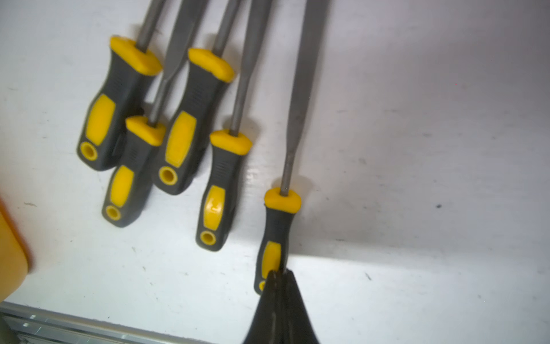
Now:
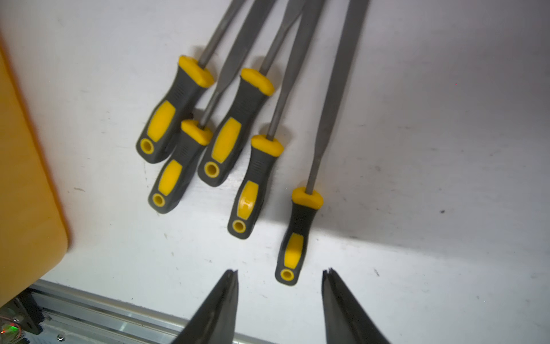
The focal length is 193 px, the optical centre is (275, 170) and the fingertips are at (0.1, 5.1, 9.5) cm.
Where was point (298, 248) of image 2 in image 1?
[276, 257]
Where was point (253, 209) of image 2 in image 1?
[221, 218]
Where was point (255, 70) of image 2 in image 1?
[207, 50]
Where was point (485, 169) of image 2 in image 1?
[486, 156]
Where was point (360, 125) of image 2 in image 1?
[339, 111]
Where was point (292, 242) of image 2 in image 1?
[268, 251]
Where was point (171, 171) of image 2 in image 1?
[121, 179]
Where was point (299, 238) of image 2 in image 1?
[276, 246]
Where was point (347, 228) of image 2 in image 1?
[333, 230]
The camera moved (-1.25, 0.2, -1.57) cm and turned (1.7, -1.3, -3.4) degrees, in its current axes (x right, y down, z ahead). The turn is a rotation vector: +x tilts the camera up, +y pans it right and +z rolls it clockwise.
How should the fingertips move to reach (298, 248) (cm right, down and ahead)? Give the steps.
Match in image 1: (276, 257)
Lens distortion: small
Without the rotation = (276, 257) rotated by (-1.7, 1.3, 3.4) degrees = (275, 264)
Shift in x = 275 − 298 = -23 px
Pixels from centre = 275 − 275 = 0 px
Depth = (focal length × move right − pixels from centre × move ahead) / shift = (193 × (-1.25) − 0 × (-1.57)) / (-23) = (-241.25 − 0) / (-23) = -241.25 / (-23) = 10.5 cm
Right of the camera ≈ 1.2 cm
Down from the camera ≈ 3.9 cm
From the fingertips = (right, down, depth) − fingertips = (1.2, 3.9, 10.5) − (0.1, 5.1, 9.5) = (1.1, -1.2, 1.0) cm
Would the fingertips close on that exact spot? maybe
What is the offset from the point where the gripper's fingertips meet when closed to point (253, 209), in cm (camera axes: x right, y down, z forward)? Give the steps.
Match in image 1: (221, 218)
Lens distortion: small
Without the rotation = (221, 218) rotated by (-1.7, 1.3, 3.4) degrees = (222, 221)
Shift in x = 222 − 253 = -31 px
Pixels from centre = 222 − 275 = -53 px
Depth = (focal length × move right − pixels from centre × move ahead) / shift = (193 × (-1.25) − (-53) × (-1.57)) / (-31) = (-241.25 − 83.21) / (-31) = -324.46 / (-31) = 10.5 cm
Right of the camera = (x − centre x) × depth / focal length = (253 − 275) × 10.5 / 193 = -1.2 cm
Down from the camera = (y − centre y) × depth / focal length = (209 − 170) × 10.5 / 193 = 2.1 cm
From the fingertips = (right, down, depth) − fingertips = (-1.2, 2.1, 10.5) − (0.1, 5.1, 9.5) = (-1.3, -3.0, 1.0) cm
Would the fingertips close on that exact spot? no
